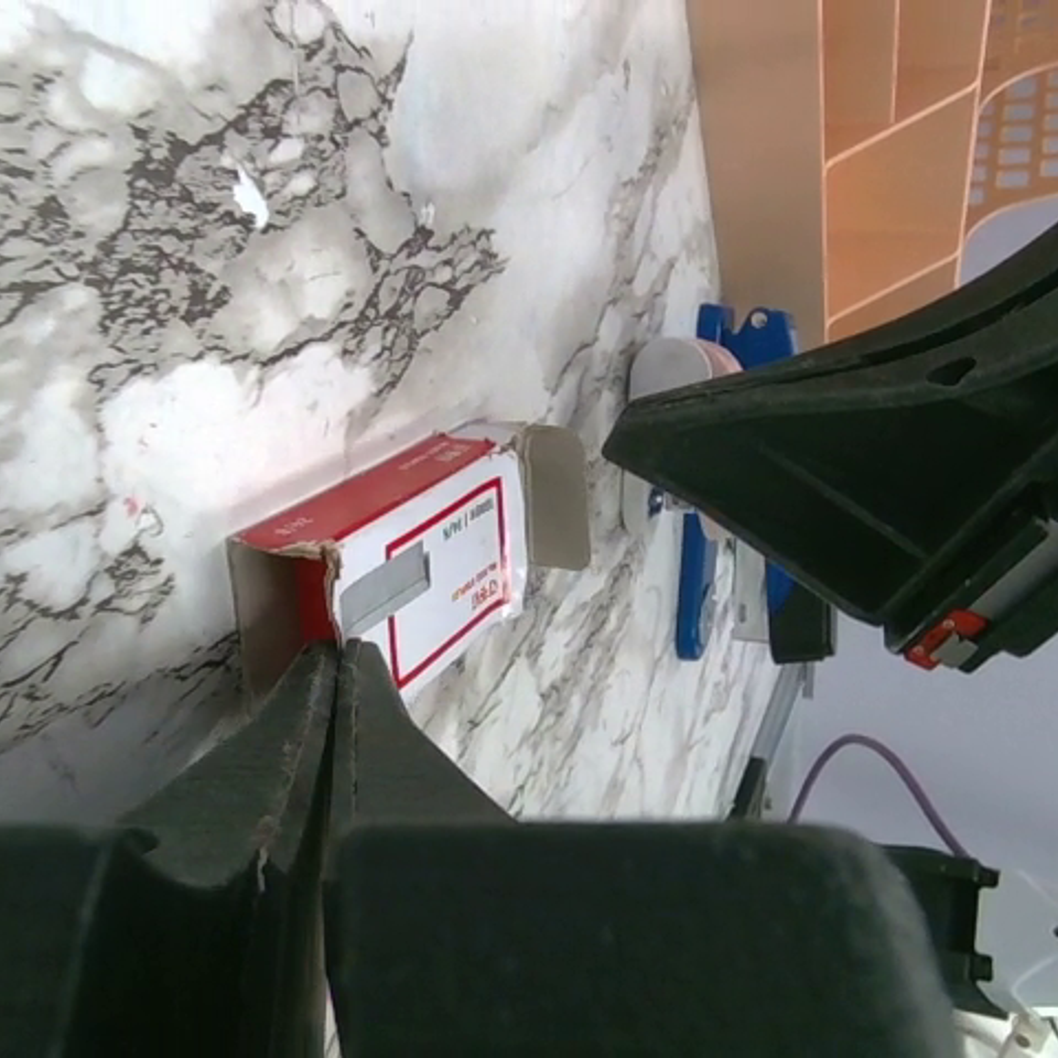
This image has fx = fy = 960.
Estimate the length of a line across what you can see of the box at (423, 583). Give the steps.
True span ≈ 3.9 cm
Opposite edges: (366, 471), (460, 656)
Span in pixels = √((460 - 366)² + (656 - 471)²) = 208 px
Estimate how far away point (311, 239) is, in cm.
15.4
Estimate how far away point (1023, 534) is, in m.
0.197
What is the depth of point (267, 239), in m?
0.144
